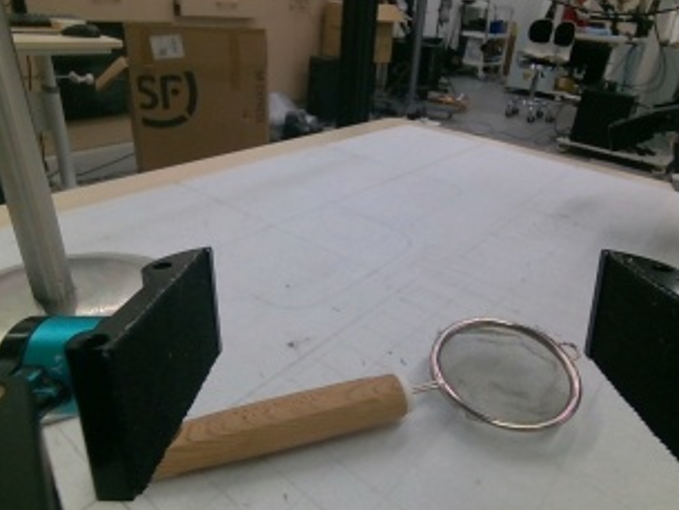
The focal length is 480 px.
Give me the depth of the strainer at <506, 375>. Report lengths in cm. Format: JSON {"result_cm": 25}
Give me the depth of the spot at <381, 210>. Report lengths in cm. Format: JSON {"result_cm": 44}
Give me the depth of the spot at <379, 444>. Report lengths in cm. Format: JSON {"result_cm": 21}
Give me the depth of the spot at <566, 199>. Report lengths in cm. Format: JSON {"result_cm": 50}
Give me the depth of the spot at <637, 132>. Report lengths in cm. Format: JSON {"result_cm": 41}
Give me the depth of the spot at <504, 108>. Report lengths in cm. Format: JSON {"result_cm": 327}
